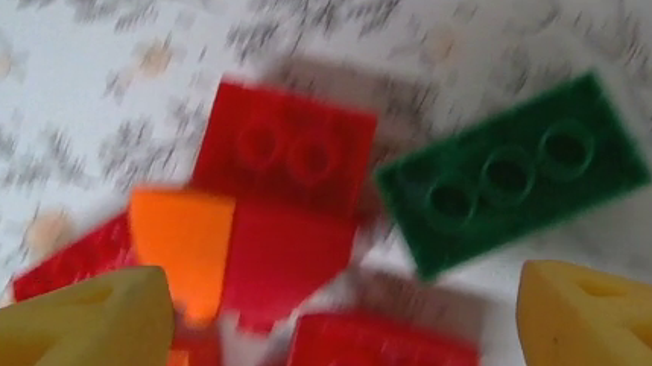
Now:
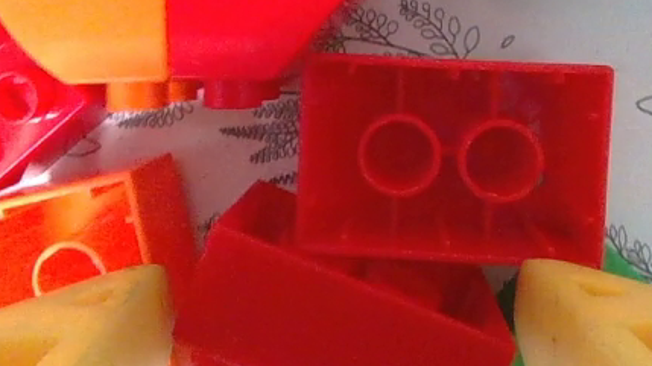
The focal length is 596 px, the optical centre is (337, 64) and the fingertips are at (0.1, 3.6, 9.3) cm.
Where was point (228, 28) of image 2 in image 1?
[257, 287]
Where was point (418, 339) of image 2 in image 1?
out of view
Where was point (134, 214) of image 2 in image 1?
out of view
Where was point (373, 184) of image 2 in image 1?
out of view
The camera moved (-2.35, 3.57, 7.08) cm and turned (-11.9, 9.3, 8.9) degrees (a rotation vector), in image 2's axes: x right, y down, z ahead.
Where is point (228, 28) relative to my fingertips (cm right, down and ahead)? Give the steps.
In image 1: (257, 287)
Lens distortion: small
With the camera's turn undone = (257, 287) rotated by (11.9, -9.3, -8.9) degrees = (189, 176)
Shift in y = 176 - 28 = 148 px
Pixels from centre = 176 - 64 = 112 px
Depth = (focal length * move down - pixels from centre * move ahead) / shift = (596 * 3.57 - 112 * 7.08) / 148 = (2127.72 - 792.96) / 148 = 1334.76 / 148 = 9.0 cm
Right of the camera = (x - centre x) * depth / focal length = (228 - 337) * 9.0 / 596 = -1.6 cm
Down from the camera = (y - centre y) * depth / focal length = (28 - 64) * 9.0 / 596 = -0.5 cm
From the fingertips = (right, down, depth) - fingertips = (-1.6, -0.5, 9.0) - (0.1, 3.6, 9.3) = (-1.7, -4.1, -0.3) cm
Would closing now pinch that exact spot? no
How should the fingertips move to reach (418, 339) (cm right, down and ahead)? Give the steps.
In image 1: out of view, so can't triangulate
Estimated depth ≈ 8.5 cm
Right of the camera = (x - centre x) * depth / focal length = (418 - 337) * 8.5 / 596 = 1.2 cm
Down from the camera = (y - centre y) * depth / focal length = (339 - 64) * 8.5 / 596 = 3.9 cm
From the fingertips = (right, down, depth) - fingertips = (1.2, 3.9, 8.5) - (0.1, 3.6, 9.3) = (1.1, 0.3, -0.8) cm
Would closing now pinch that exact spot? yes
